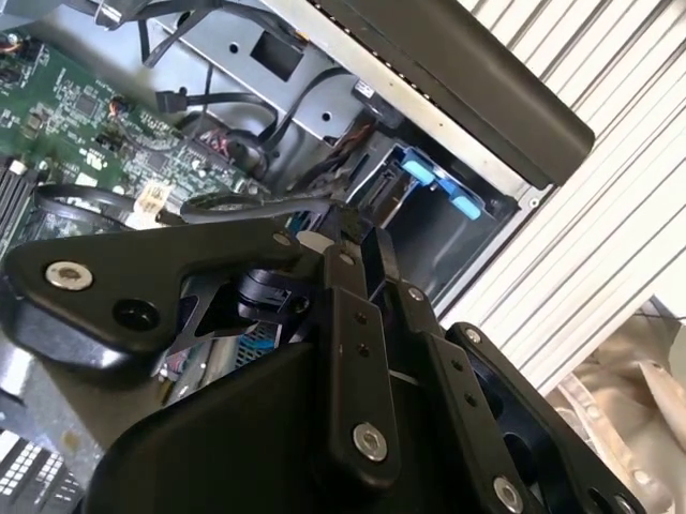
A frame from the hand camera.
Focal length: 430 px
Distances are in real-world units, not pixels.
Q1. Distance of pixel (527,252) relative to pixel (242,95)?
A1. Around 29.1cm.

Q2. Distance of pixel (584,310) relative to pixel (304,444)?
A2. Around 45.4cm.

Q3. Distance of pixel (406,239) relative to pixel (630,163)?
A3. Around 23.9cm.

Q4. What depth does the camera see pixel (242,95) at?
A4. 29.5cm.

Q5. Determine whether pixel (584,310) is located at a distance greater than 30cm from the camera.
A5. yes

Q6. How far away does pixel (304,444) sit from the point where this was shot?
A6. Roughly 6.7cm.

